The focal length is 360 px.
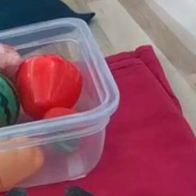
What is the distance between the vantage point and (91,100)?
0.992 ft

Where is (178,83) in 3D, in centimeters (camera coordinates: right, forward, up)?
(7.4, 37.7, 1.3)

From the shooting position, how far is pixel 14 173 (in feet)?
0.798

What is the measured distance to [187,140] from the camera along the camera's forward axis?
287 millimetres

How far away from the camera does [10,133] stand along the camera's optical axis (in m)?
0.215

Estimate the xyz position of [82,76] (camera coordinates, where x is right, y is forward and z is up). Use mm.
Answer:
(-15, 328, 18)

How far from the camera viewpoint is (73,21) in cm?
35.2

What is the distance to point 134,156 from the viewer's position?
0.278 meters

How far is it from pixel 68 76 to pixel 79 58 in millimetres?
33

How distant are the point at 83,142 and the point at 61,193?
42mm

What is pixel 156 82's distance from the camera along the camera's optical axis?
0.356 metres

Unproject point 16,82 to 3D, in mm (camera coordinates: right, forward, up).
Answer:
(-72, 319, 14)

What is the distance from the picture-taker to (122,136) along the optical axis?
30.1 cm

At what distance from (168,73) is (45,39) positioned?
0.421 ft

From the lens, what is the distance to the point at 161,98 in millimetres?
335

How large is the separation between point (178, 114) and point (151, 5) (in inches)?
10.91

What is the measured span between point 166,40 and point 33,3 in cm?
21.6
